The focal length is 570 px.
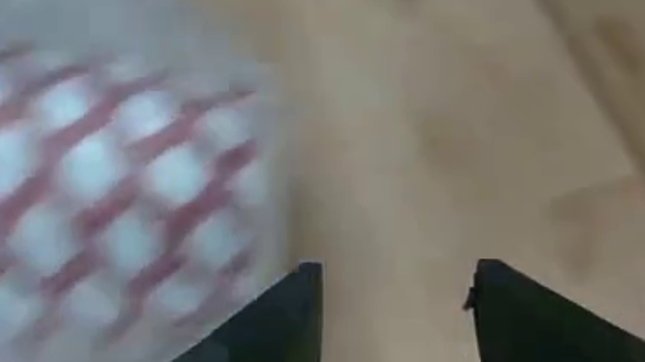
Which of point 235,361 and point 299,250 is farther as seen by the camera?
point 299,250

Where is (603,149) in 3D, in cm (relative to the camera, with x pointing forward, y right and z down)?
(19.0, 9.6, -1.1)

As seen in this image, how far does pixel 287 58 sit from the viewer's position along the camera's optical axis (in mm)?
223

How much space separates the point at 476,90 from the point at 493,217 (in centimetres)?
5.1

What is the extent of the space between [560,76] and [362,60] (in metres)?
0.074

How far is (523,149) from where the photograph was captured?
19.4 centimetres

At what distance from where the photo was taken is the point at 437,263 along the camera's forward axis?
178mm

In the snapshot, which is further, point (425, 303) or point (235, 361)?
point (425, 303)

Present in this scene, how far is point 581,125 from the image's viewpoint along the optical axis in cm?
19.6

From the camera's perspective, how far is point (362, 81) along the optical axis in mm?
214

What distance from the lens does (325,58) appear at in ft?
0.724

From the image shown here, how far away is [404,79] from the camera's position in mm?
212

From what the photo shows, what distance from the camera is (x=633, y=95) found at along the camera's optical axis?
0.654 feet

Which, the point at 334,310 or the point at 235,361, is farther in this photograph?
the point at 334,310

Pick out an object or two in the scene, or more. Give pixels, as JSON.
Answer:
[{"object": "wrap", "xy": [11, 217]}]

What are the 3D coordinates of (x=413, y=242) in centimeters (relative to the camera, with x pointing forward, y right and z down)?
(18.2, 2.9, 2.0)

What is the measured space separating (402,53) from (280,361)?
171mm

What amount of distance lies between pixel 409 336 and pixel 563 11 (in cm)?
14.3
